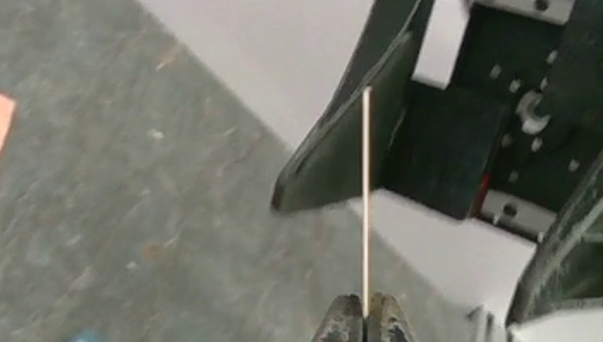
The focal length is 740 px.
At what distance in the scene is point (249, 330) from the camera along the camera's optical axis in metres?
0.49

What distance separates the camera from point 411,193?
0.30 metres

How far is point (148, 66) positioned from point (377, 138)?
390mm

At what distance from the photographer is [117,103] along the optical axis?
0.57m

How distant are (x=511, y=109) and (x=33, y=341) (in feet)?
0.84

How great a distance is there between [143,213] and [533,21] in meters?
0.30

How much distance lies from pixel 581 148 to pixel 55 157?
330 mm

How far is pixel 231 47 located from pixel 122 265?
0.32 metres

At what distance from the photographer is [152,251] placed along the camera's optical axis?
47.8 centimetres

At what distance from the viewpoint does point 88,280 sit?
1.398 ft

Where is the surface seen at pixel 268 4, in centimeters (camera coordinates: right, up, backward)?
(-2.8, 15.1, -69.7)

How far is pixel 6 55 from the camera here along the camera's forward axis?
52.0 centimetres

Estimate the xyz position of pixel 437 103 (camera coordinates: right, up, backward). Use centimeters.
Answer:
(5.5, 2.6, -29.5)

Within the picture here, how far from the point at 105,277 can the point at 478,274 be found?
417 millimetres

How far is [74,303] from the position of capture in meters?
0.41

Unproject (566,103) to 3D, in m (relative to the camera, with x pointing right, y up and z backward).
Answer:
(0.097, 0.025, -0.266)

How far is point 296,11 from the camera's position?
2.272 feet

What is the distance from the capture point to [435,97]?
0.967 ft
